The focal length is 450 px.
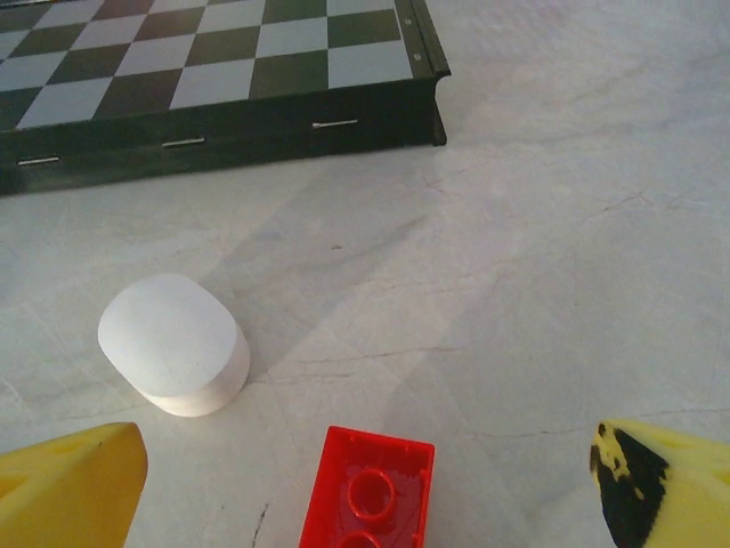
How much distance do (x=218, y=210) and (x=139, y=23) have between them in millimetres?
156

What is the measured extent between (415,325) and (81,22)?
304 millimetres

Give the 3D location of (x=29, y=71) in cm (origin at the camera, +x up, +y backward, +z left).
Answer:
(11.9, -26.0, 19.3)

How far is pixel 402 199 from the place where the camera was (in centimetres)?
22.3

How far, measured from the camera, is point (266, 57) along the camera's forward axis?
0.792ft

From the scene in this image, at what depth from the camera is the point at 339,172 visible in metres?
0.24

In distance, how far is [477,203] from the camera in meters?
0.22

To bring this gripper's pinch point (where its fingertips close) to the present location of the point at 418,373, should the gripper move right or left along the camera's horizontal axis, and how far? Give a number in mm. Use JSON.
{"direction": "right", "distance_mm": 20}

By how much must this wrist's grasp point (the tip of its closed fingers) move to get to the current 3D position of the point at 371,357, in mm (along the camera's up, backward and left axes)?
(3, -80, -3)

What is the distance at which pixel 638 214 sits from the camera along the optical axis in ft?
0.67

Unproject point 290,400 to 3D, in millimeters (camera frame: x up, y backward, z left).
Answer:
(-46, -165, 26)

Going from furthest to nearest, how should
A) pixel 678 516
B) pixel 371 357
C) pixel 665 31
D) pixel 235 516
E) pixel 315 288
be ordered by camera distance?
pixel 665 31, pixel 315 288, pixel 371 357, pixel 235 516, pixel 678 516

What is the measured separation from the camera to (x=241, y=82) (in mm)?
228

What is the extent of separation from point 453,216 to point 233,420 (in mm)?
131

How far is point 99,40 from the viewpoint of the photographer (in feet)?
0.91

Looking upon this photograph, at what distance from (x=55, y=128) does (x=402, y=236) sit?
0.596 feet

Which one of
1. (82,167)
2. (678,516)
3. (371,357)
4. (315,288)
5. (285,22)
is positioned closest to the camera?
(678,516)

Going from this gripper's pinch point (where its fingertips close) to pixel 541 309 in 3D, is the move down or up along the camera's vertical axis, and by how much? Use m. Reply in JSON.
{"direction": "up", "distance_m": 0.021}

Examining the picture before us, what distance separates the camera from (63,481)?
70 millimetres

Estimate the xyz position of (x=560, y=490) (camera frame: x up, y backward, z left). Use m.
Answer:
(-0.067, -0.139, -0.063)

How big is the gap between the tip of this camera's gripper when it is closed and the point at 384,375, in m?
0.07

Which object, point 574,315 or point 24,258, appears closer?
point 574,315

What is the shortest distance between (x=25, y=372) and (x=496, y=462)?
0.615 feet

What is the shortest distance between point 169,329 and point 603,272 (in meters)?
0.17

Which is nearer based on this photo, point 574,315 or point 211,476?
point 211,476

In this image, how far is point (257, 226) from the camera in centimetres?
22.1

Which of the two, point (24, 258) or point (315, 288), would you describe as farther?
point (24, 258)
